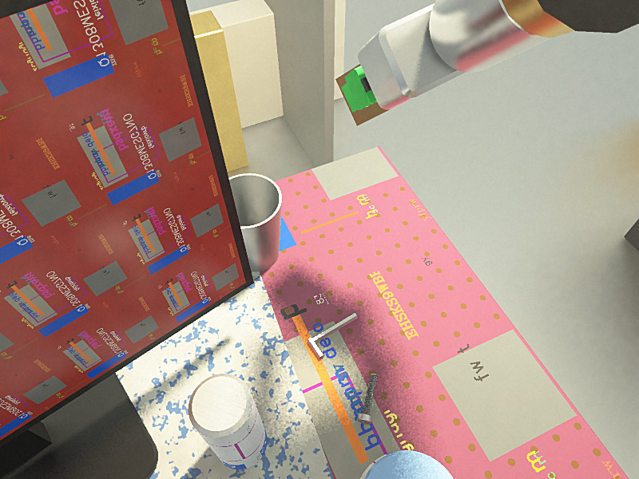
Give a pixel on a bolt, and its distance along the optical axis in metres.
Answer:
(368,401), 0.528 metres

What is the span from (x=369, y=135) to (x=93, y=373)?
1.663m

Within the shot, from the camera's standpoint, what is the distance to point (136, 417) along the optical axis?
1.717ft

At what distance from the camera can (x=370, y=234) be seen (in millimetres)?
672

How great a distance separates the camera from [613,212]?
172.6 centimetres

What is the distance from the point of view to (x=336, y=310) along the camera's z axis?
604 mm

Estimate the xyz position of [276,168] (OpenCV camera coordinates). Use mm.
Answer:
(-163, -269, 1875)

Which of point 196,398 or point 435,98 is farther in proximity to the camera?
point 435,98

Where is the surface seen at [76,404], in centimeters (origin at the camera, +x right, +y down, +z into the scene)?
(-26.3, 17.8, 53.2)

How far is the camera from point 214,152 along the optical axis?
374mm

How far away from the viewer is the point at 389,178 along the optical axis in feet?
2.399

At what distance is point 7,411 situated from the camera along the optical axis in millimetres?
416

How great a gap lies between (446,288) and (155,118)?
0.425 metres

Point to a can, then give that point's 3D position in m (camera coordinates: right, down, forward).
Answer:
(228, 420), at (-0.073, 0.146, 0.399)

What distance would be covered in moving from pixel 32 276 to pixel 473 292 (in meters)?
0.480

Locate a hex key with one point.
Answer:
(328,332)

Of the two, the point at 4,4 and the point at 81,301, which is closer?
the point at 4,4

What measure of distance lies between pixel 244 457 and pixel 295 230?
0.308m

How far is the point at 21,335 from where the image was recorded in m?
0.369

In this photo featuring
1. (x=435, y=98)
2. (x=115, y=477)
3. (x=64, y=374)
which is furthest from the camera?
(x=435, y=98)

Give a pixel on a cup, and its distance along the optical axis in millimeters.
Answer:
(254, 210), 632 millimeters
